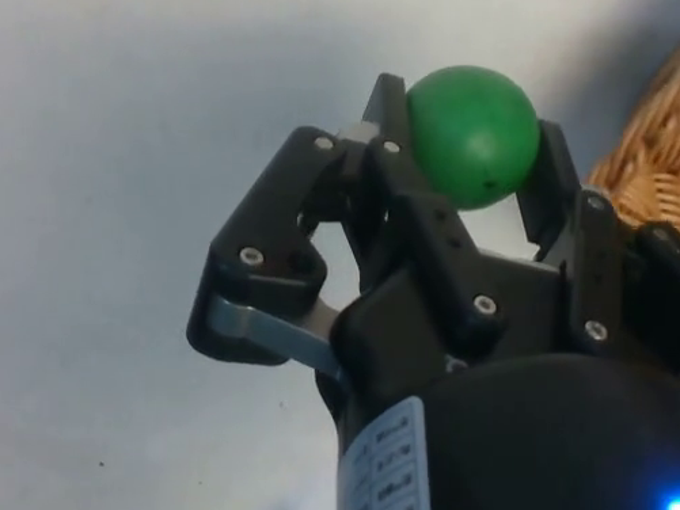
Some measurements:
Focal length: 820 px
which one closer to camera, the point at (73, 406) or the point at (280, 61)?

point at (280, 61)

distance camera the point at (327, 68)
[millimeters]

361

Given the point at (291, 113) and the point at (219, 384), return the one closer to the camera.

point at (291, 113)

i need the depth for the point at (281, 497)
[millimeters]

570

The point at (15, 484): less than 800mm from camera?

Yes

